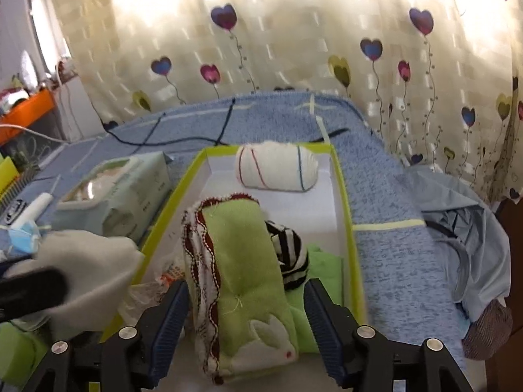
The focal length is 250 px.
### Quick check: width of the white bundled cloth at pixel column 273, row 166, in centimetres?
approximately 4.7 cm

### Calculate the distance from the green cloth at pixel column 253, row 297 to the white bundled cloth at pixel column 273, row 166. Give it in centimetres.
approximately 13.7 cm

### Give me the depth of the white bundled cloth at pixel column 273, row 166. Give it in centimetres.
approximately 22.5 cm

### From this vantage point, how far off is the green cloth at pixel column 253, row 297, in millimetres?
approximately 125 mm

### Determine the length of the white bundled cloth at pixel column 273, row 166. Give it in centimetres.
approximately 8.0 cm

